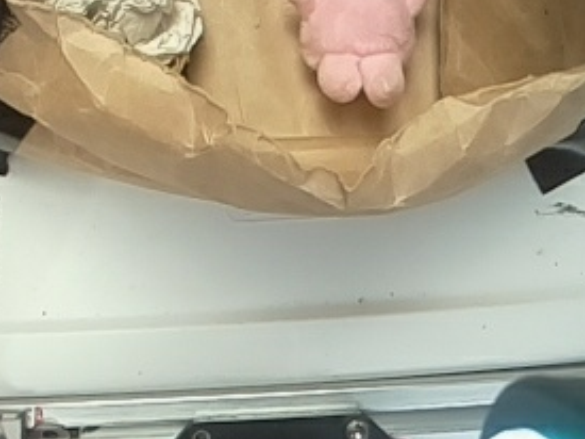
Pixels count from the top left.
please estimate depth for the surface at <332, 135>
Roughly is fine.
29cm

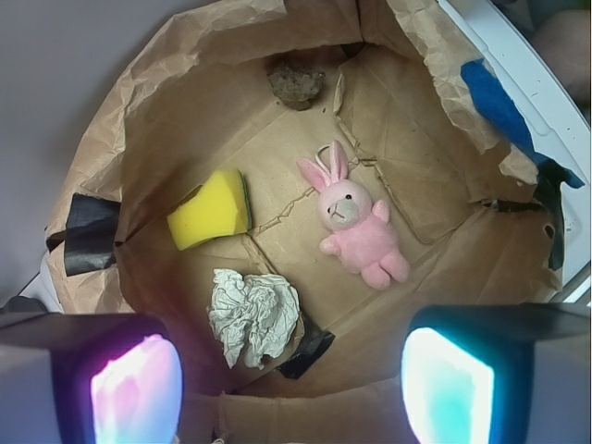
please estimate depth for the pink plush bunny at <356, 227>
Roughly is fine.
20cm

